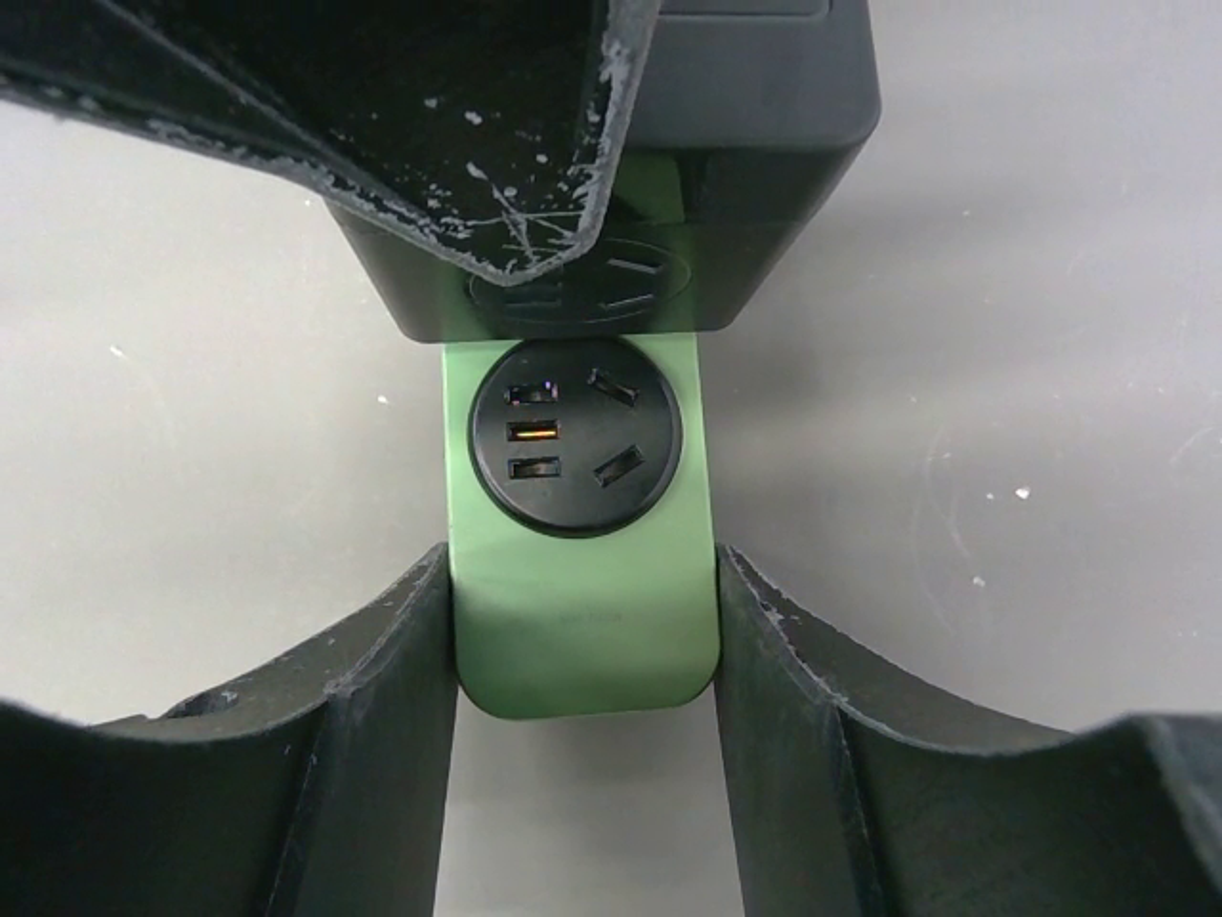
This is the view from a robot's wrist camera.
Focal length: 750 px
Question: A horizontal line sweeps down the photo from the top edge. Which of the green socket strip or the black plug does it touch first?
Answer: The black plug.

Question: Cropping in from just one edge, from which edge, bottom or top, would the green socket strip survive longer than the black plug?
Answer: Top.

